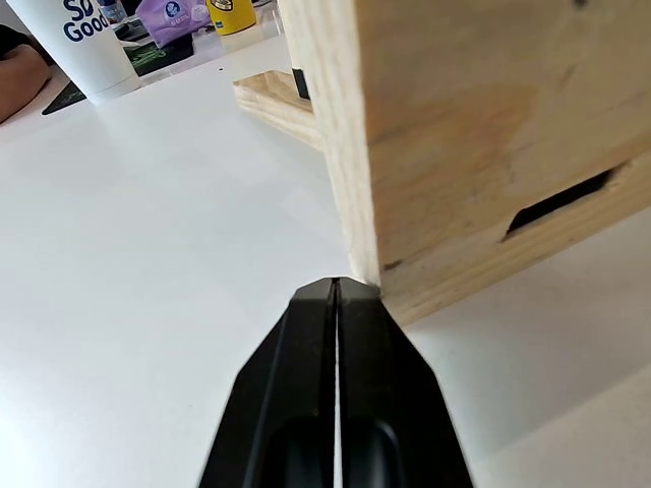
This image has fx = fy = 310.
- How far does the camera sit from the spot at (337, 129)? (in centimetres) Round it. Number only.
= 7
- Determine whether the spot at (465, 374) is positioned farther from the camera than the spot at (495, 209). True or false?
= True.
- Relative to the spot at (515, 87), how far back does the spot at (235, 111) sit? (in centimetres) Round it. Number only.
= 20
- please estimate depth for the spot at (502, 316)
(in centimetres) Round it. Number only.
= 11
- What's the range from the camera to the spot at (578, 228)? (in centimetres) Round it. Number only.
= 11
